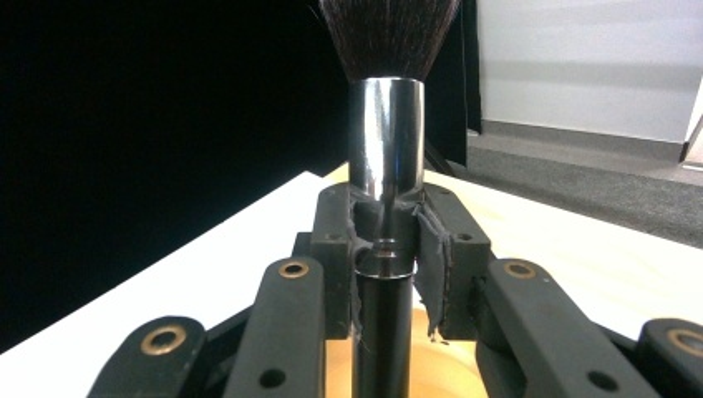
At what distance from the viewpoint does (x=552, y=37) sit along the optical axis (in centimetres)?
131.2

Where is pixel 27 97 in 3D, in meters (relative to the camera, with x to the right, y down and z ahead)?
(-0.524, -0.165, 0.581)

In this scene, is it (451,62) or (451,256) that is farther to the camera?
(451,62)

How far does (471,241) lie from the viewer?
0.248 ft

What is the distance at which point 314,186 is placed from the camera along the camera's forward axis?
43.0cm

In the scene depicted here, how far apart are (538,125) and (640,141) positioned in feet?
1.19

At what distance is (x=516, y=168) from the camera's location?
4.890 ft

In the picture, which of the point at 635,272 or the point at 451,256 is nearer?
the point at 451,256

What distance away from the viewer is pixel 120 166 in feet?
2.29

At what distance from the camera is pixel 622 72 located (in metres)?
1.22

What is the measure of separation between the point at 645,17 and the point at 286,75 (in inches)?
44.01

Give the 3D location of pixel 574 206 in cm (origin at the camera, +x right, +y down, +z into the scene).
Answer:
(76.5, 2.7, 122.6)

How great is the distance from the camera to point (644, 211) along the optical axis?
1.13 m

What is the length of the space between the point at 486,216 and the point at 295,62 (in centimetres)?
72.8

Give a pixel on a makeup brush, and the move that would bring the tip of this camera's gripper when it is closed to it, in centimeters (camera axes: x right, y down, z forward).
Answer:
(385, 133), offset (0.0, -2.3, -2.2)

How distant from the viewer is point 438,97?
131.0cm

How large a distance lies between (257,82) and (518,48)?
109.9 centimetres

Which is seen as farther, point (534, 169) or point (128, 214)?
point (534, 169)
